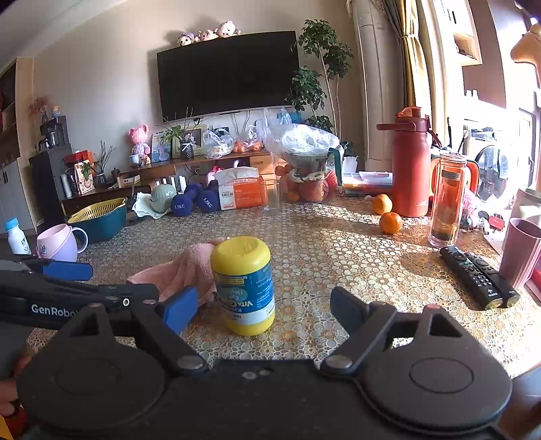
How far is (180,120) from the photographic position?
1.964 meters

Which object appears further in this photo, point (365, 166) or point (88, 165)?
point (88, 165)

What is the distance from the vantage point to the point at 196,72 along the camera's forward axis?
69.42 inches

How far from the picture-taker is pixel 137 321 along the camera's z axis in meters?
0.075

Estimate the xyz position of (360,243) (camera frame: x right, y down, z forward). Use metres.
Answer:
(0.182, 0.025, 0.459)

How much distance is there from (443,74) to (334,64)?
830 mm

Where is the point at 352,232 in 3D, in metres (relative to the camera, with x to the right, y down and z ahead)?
(0.183, 0.004, 0.506)

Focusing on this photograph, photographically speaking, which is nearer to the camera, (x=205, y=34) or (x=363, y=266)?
(x=363, y=266)

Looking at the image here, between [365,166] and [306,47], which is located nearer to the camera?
[306,47]

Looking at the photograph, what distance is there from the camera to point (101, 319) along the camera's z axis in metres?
0.069

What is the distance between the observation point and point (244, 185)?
26.60 inches

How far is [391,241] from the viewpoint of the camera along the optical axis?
0.454 meters

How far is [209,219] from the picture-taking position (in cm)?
64.9

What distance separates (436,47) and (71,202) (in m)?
3.414

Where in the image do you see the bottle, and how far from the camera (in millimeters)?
(244, 288), 240 millimeters

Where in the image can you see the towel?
[182,270]

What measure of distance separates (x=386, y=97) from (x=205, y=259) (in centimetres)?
179.1

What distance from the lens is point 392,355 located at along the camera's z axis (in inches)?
2.16

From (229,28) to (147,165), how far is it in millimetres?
1403
